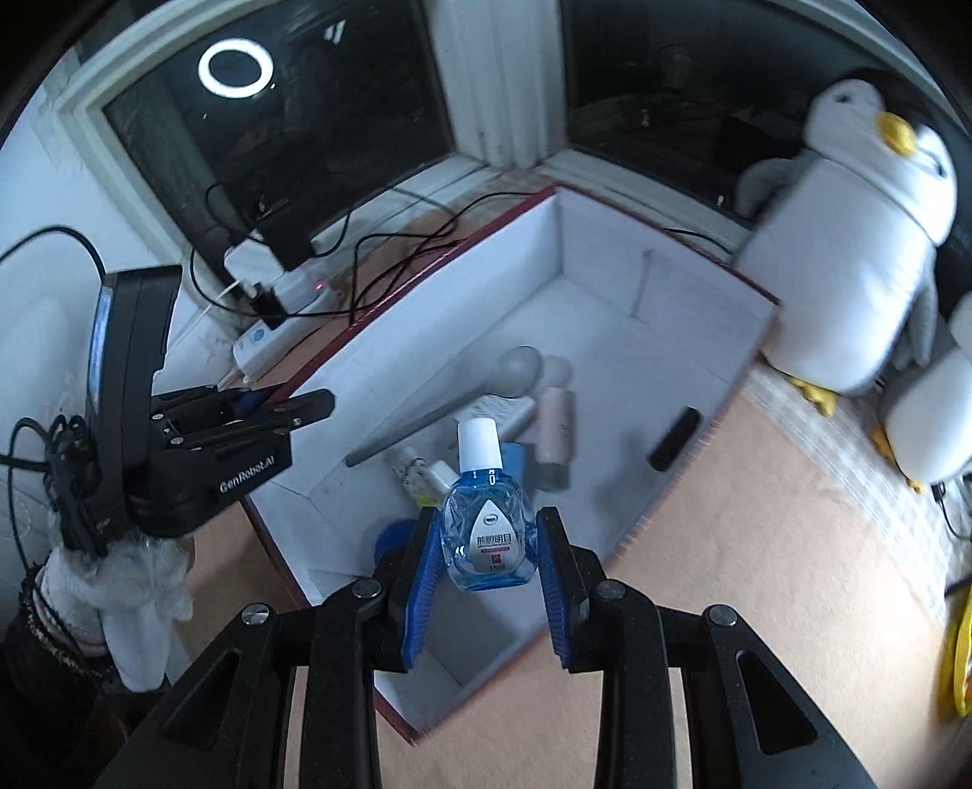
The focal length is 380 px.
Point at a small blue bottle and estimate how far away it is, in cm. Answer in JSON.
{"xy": [487, 513], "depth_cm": 11.4}
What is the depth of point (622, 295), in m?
0.29
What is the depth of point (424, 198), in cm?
41.0
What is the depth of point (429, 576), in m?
0.09
